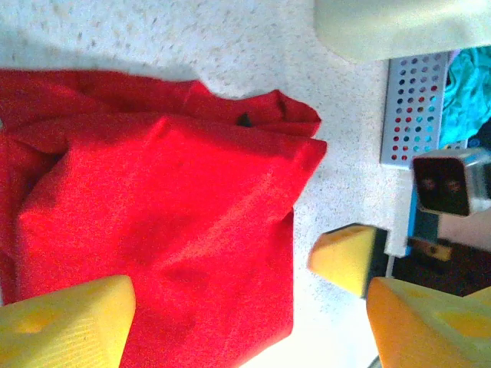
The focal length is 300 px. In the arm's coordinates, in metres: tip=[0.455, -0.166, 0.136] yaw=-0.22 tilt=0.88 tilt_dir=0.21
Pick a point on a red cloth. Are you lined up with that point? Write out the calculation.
Red cloth: pixel (133, 176)
Where the gripper would land if it went straight down: (114, 230)
Offset right in the picture: about 0.007 m
Offset up in the picture: about 0.029 m
Picture right, in the arm's axes = (cos(yaw), sin(yaw)) = (cos(-0.22), sin(-0.22)) = (0.976, -0.218)
Picture up, in the arm's axes = (-sin(yaw), cos(yaw)) = (0.218, 0.976)
Move = offset right * picture right + offset up * picture up = 0.007 * (0.976, -0.218) + 0.029 * (0.218, 0.976) = (0.013, 0.027) m
New position = tip + move = (0.455, -0.166) + (0.013, 0.027) = (0.468, -0.139) m
Distance to move = sqrt(0.013^2 + 0.027^2) = 0.030 m
Lined up (within 0.02 m)? 0.030 >= 0.02, so no
